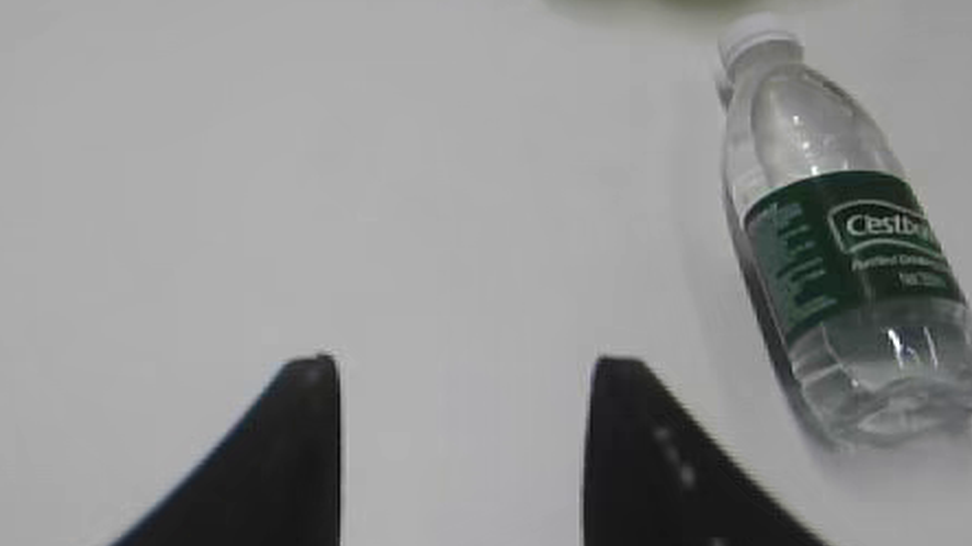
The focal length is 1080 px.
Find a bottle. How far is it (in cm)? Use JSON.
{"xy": [878, 327], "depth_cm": 33.9}
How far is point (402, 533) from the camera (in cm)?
34.5
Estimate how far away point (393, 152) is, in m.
0.449
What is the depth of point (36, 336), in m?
0.393
